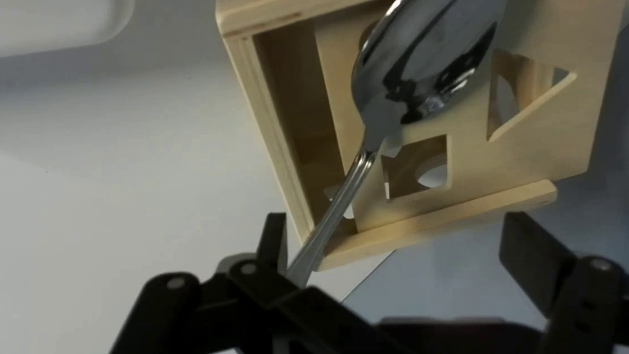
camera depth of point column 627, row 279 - 11.5 centimetres
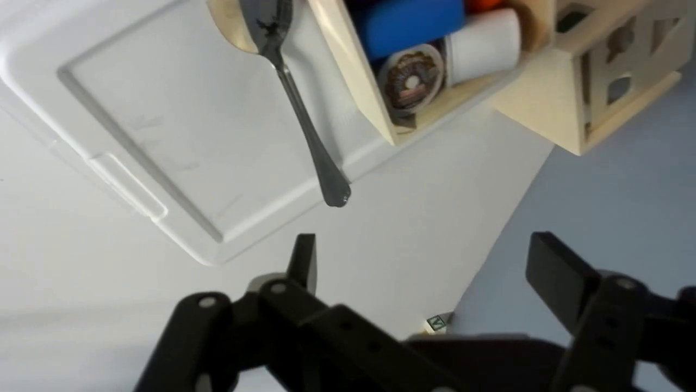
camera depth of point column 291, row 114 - 28.1 centimetres
